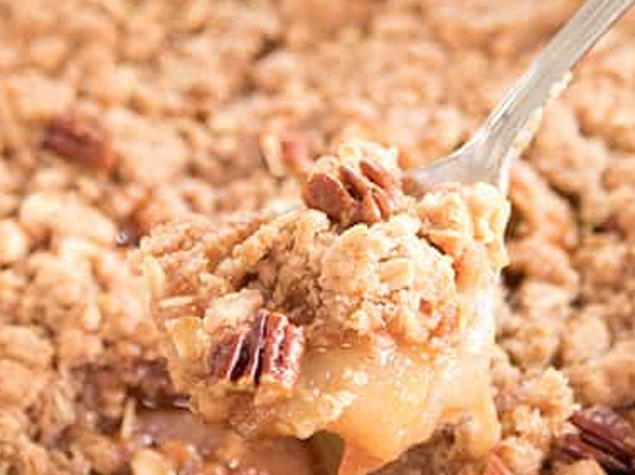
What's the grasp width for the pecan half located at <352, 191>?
Approximately 1.4 cm

